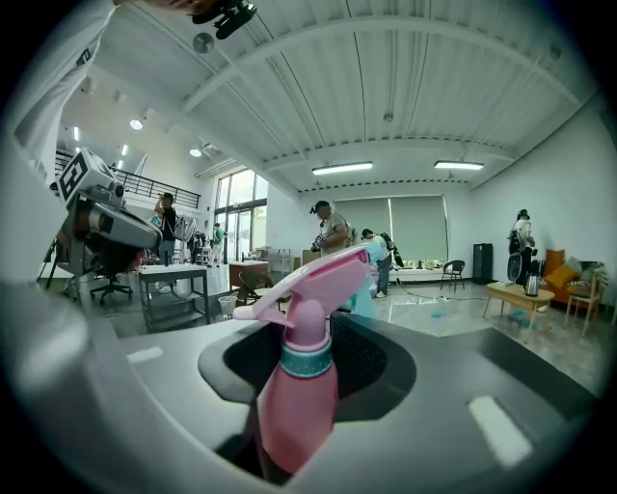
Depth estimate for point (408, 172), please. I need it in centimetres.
Roughly 320.6 cm.
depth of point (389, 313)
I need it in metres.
Estimated at 2.030 m.
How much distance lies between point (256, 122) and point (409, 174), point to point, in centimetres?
Looks like 381.4 cm.
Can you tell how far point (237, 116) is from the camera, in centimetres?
Looks like 168.6 cm.
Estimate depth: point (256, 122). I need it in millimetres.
The depth is 1874 mm.
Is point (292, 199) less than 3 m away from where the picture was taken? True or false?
False.
